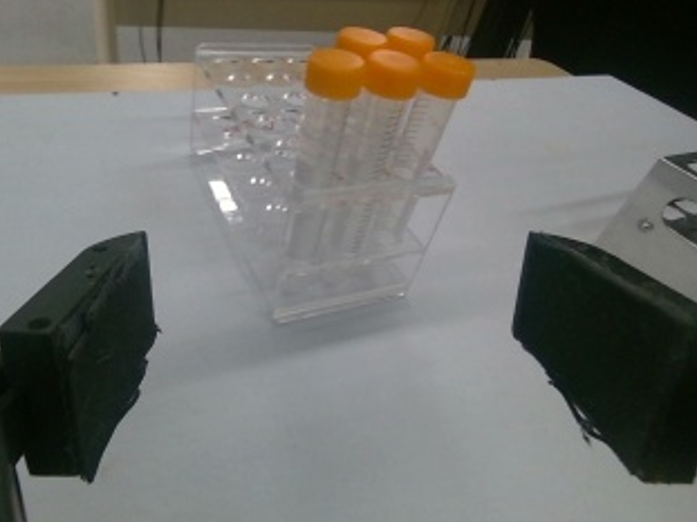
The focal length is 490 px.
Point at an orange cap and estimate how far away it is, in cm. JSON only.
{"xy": [335, 66], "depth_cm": 16.6}
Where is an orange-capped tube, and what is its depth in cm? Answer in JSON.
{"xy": [361, 41], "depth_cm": 18.7}
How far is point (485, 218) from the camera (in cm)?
33.0
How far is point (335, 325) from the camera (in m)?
0.24
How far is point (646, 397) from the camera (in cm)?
6.9
